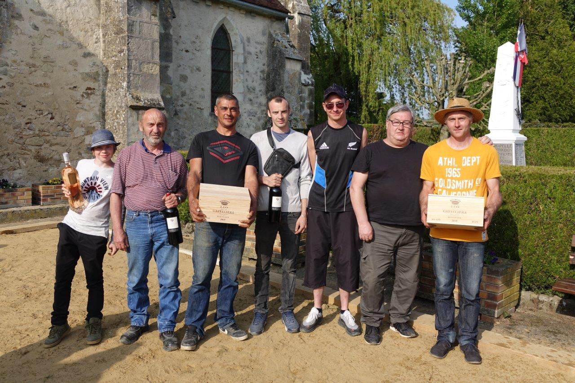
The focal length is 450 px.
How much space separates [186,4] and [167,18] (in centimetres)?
111

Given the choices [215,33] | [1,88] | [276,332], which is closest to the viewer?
[276,332]

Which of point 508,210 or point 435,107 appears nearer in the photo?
point 508,210

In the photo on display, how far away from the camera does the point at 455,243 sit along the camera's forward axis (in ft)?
11.0

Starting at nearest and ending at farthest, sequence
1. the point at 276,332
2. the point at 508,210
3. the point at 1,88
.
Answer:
the point at 276,332 < the point at 508,210 < the point at 1,88

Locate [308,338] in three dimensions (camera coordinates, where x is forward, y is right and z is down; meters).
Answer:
(3.67, 0.17, 1.21)

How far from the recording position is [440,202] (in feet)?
10.4

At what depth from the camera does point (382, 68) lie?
1809cm

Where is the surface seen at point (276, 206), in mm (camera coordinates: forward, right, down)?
(3627, -93, 124)

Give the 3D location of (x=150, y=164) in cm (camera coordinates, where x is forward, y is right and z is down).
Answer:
(345, -106, -21)

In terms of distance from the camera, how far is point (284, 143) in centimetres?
375

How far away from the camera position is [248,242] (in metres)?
6.00

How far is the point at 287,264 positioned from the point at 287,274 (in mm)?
88

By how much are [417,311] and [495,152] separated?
1824 mm

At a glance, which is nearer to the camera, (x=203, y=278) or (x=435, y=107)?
(x=203, y=278)

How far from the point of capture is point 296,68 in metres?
13.0

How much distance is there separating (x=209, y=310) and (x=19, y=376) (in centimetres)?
164

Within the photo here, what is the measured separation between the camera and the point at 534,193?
15.2ft

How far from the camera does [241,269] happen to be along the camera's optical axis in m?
5.45

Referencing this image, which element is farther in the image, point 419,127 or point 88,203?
point 419,127

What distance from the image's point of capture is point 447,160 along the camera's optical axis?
3.30 meters

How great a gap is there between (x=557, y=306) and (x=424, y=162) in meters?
2.41

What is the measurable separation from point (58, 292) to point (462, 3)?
2698cm
